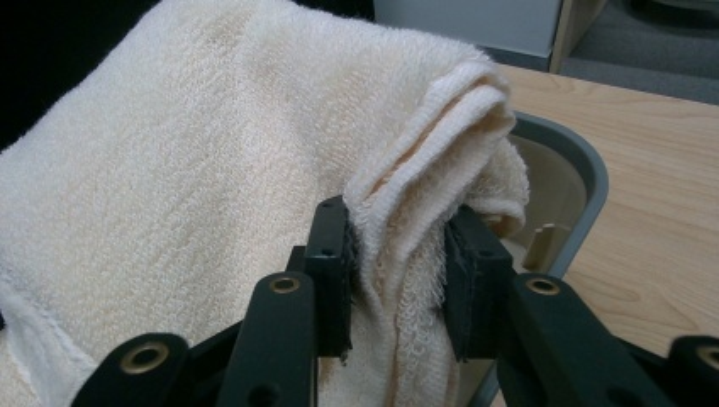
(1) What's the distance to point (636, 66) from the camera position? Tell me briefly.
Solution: I'd say 117.4 cm.
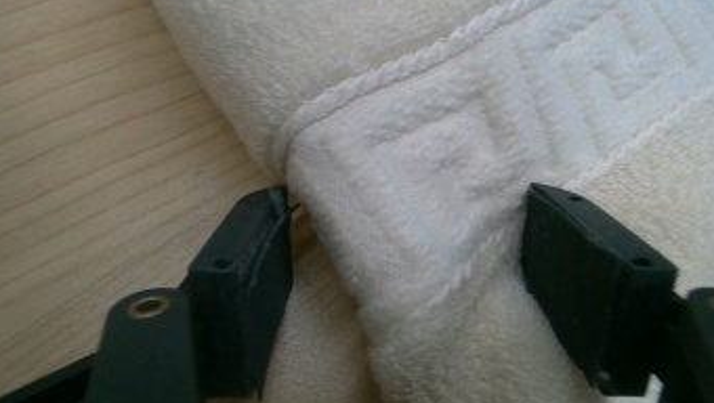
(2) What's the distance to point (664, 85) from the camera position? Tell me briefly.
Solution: I'd say 11.6 cm.
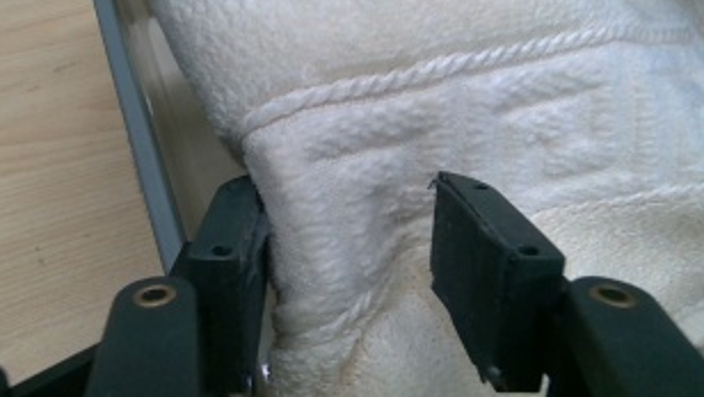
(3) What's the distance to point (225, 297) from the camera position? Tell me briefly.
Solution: I'd say 7.2 cm.
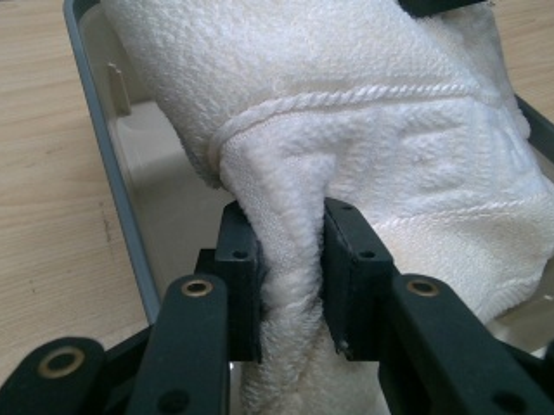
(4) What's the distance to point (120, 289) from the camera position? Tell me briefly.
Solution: I'd say 19.4 cm.
